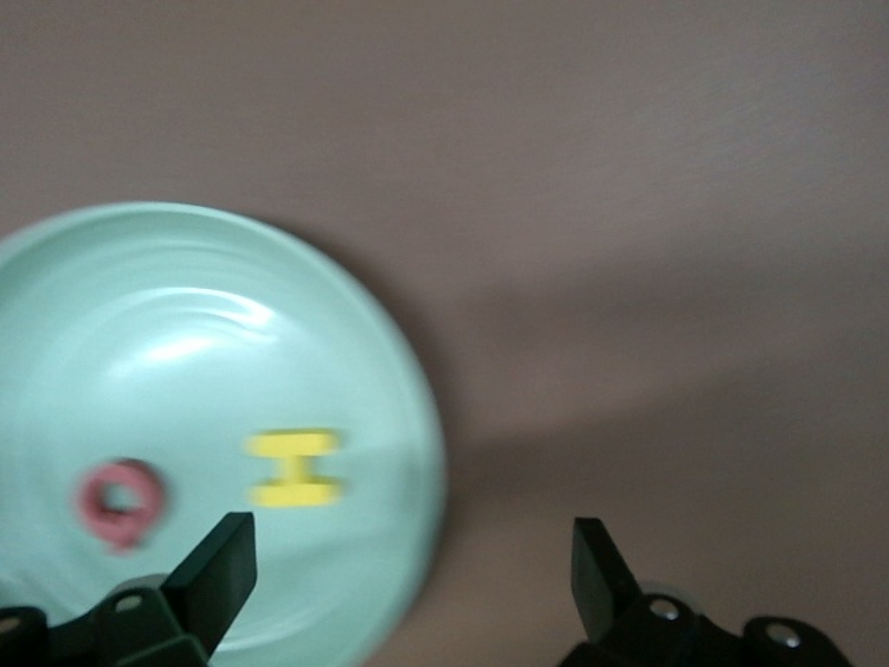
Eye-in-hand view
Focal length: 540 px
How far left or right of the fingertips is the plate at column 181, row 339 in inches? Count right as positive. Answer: -3.9
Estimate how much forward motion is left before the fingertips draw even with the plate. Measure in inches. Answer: 2.3
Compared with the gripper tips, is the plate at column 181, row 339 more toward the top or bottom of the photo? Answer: top
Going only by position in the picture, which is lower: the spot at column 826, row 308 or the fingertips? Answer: the fingertips
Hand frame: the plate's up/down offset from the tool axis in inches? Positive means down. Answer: -2.3
